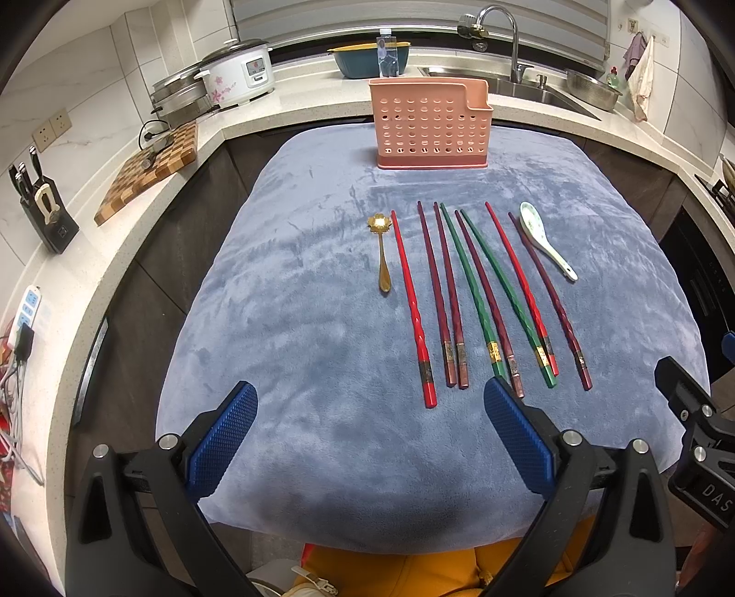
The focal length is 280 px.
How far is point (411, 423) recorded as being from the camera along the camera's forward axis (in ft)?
0.676

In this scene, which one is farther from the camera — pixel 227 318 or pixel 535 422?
pixel 227 318

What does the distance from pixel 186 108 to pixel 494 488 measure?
1265 mm

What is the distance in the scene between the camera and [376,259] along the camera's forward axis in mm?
305

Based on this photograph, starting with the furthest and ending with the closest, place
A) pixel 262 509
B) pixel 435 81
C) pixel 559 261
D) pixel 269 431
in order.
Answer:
1. pixel 435 81
2. pixel 559 261
3. pixel 269 431
4. pixel 262 509

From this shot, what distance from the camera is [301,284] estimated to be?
0.960 ft

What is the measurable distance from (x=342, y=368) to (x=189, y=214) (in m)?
0.544

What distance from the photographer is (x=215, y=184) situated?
615 millimetres

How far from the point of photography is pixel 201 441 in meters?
0.067

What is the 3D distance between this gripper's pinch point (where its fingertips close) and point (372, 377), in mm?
106

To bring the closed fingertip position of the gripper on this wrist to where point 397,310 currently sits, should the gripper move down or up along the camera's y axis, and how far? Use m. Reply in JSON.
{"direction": "up", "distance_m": 0.023}

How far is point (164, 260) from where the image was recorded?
18.20 inches

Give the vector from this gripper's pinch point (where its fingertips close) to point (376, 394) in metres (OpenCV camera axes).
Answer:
(0.007, 0.044, 0.092)

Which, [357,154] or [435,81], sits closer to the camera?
[435,81]

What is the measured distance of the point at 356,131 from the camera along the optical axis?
1.780 ft

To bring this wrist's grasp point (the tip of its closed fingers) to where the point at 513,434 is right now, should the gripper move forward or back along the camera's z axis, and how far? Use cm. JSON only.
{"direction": "back", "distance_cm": 5.0}

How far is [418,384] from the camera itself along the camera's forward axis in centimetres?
22.5

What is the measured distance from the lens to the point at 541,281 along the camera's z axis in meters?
0.266

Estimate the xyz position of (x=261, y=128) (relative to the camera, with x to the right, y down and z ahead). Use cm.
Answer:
(-27.3, -43.5, 59.4)

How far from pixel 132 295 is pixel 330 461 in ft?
1.483

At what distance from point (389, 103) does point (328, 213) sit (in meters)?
0.187

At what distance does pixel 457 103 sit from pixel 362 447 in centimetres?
43.5

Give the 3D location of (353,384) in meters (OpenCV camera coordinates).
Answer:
(-0.012, 0.072, 0.230)

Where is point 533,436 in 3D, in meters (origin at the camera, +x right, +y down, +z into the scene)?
(0.051, 0.042, 0.068)

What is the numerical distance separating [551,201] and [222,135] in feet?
2.511

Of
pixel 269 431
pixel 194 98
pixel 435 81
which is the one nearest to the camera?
pixel 269 431
